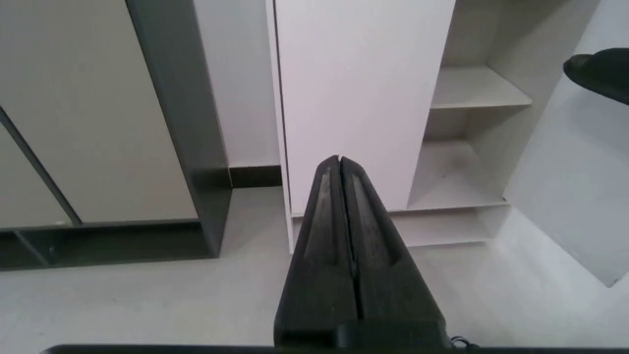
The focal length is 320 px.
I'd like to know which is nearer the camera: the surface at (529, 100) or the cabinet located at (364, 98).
the cabinet located at (364, 98)
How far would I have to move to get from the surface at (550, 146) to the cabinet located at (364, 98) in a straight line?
318 mm
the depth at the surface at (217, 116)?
715 mm
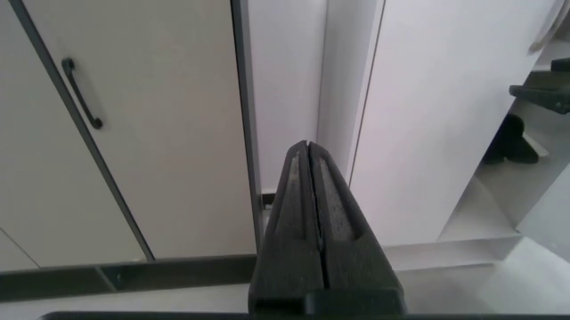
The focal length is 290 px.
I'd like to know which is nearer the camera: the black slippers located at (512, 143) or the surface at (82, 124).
the surface at (82, 124)
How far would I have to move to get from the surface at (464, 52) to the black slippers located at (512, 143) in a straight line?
318 mm
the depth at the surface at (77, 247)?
541 mm
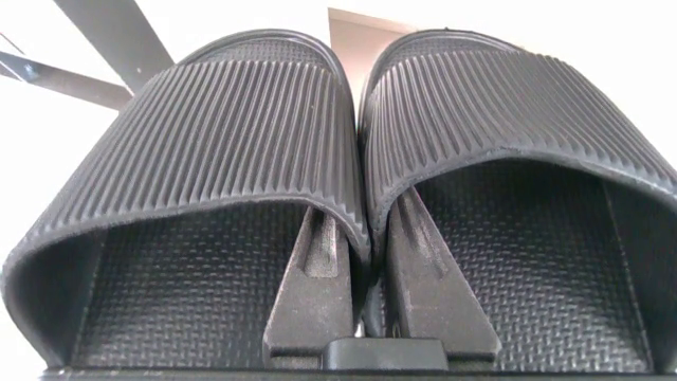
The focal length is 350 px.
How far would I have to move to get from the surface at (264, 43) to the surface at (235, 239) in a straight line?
71 mm
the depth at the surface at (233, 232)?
113 mm
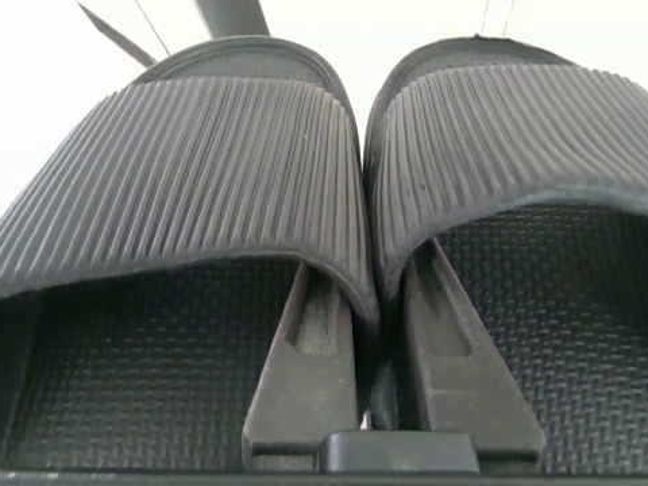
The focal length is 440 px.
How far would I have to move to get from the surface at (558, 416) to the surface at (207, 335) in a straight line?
81 mm
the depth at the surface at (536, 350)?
101 mm
